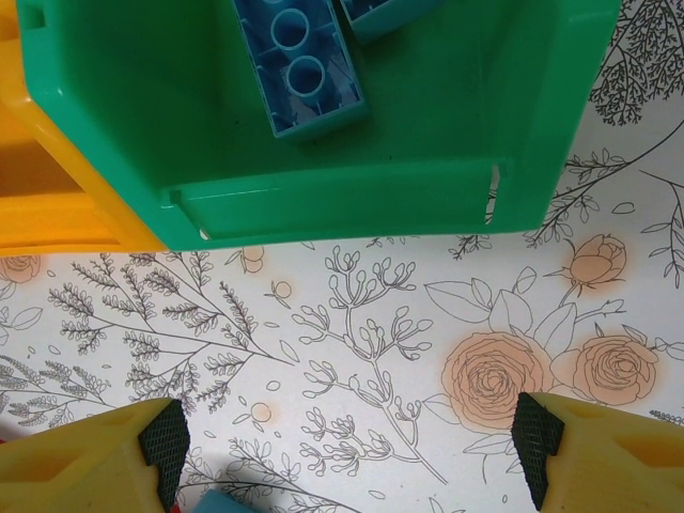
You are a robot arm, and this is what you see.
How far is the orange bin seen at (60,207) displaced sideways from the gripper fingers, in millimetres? 97 millimetres left.
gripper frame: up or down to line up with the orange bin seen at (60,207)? Up.
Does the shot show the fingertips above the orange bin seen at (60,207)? No.
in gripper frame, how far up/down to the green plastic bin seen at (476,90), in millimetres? 63 millimetres up.
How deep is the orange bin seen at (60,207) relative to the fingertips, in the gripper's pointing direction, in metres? 0.064 metres.
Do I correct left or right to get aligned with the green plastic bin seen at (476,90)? Right.
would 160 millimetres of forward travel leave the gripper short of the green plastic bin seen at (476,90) No.
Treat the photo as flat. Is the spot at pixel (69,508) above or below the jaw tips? Below.
